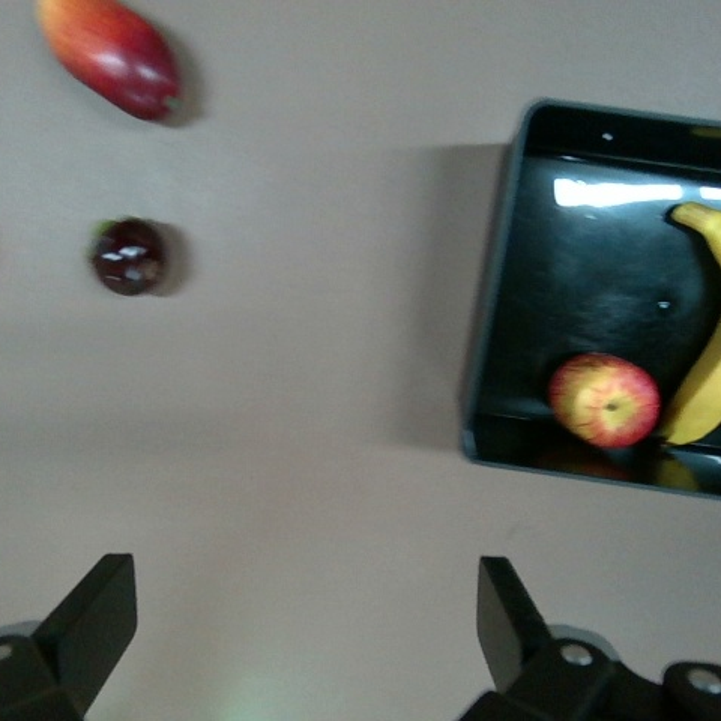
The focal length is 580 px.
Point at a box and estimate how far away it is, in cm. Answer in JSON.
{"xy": [589, 269], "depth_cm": 47.0}
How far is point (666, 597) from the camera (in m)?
0.530
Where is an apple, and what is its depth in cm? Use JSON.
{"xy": [606, 398], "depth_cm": 42.5}
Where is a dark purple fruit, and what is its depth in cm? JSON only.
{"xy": [129, 259], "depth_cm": 44.5}
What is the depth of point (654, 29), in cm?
43.0
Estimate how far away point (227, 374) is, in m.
0.512
